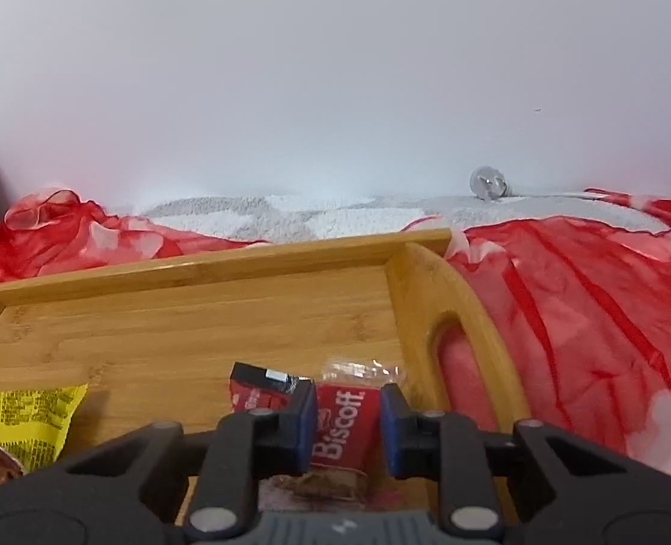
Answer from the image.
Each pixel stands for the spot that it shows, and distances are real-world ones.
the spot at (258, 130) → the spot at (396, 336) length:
11 inches.
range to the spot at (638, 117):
14 inches.
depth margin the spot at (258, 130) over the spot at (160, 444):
14 inches.
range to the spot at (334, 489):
5 inches.
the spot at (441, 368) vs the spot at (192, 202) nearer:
The spot at (441, 368).
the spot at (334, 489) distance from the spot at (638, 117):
17 inches.
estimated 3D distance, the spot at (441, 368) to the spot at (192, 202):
14 inches.
